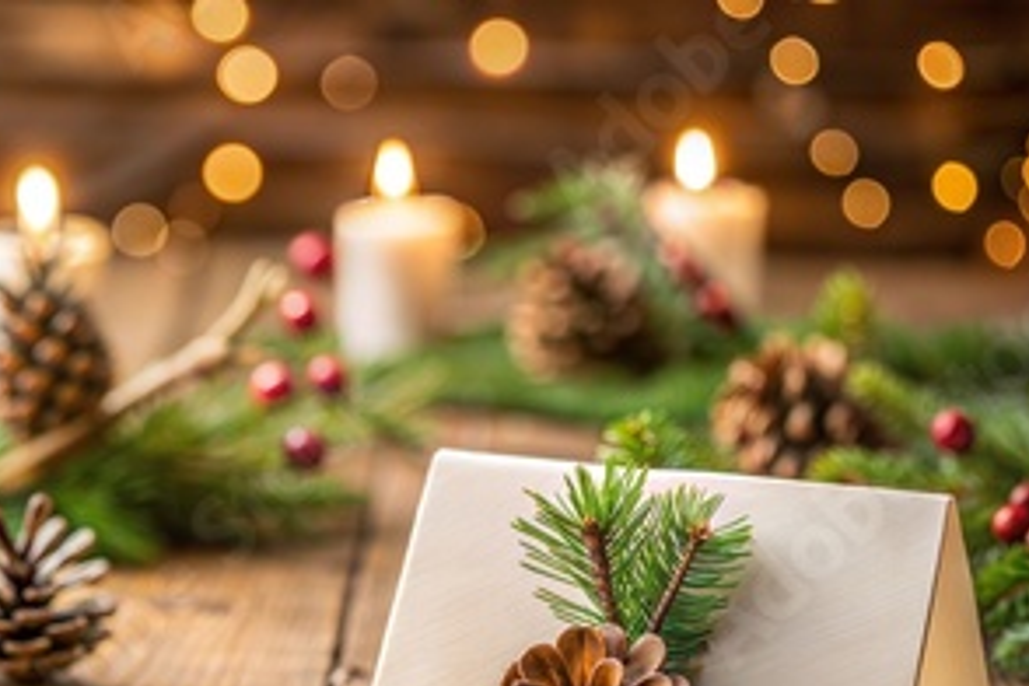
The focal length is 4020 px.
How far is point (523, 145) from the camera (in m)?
1.907
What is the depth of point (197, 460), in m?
1.159
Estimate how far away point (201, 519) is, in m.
1.166
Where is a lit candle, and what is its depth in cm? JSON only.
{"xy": [393, 260], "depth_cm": 141.5}
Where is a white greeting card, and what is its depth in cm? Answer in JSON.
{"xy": [771, 663], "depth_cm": 81.9}
